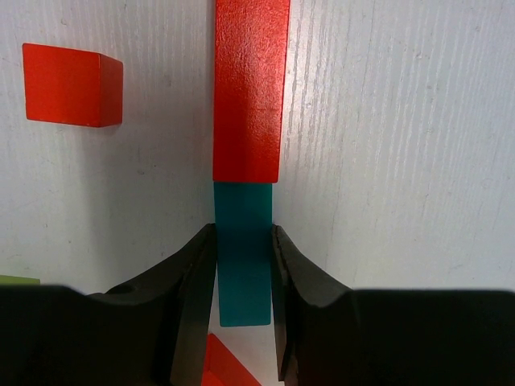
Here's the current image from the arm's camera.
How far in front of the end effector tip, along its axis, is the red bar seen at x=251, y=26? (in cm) Estimated 3.0 cm.
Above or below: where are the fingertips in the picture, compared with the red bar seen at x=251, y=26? The fingertips appear below the red bar seen at x=251, y=26 in the picture.
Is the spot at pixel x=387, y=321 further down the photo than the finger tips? Yes.
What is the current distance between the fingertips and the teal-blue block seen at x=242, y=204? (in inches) The fingertips are 0.7 in from the teal-blue block seen at x=242, y=204.
